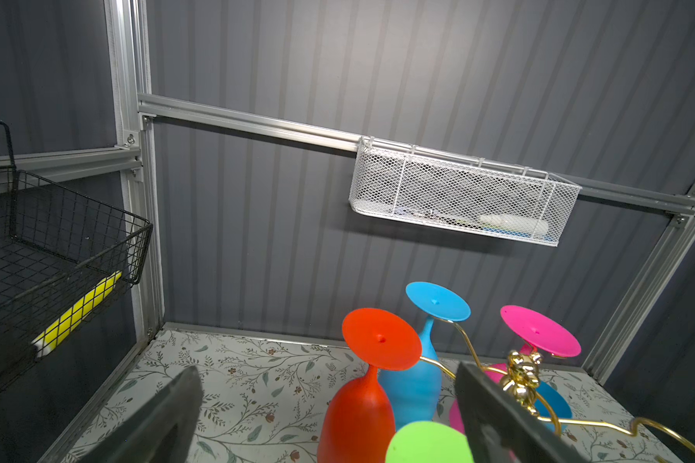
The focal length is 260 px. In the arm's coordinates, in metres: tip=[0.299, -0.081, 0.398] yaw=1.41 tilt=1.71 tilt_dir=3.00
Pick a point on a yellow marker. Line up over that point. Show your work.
Yellow marker: at (64, 325)
Where the gripper would land: below the picture
Gap right in the picture ≈ -0.226 m
Gap up in the picture ≈ 0.131 m
Picture right, in the arm's axes = (cos(yaw), sin(yaw)) = (cos(1.41), sin(1.41)) = (0.160, 0.987)
Picture up, in the arm's axes = (-sin(yaw), cos(yaw)) = (-0.987, 0.160)
Move = gap right · picture right + gap up · picture up = -0.226 · (0.160, 0.987) + 0.131 · (-0.987, 0.160) = (-0.165, -0.202) m
New position = tip + move = (0.299, -0.081) + (-0.165, -0.202) = (0.134, -0.283) m
Distance to move = √((-0.165)² + (-0.202)²) = 0.261 m
Lined up to begin with (within 0.02 m)? 0.261 ≥ 0.02, so no
